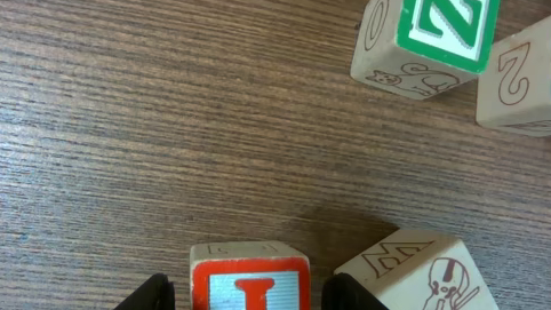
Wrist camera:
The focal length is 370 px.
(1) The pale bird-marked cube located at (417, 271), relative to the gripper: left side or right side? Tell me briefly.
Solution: Should be right.
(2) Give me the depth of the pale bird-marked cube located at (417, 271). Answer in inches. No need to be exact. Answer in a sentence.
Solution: I'd say 4 inches.
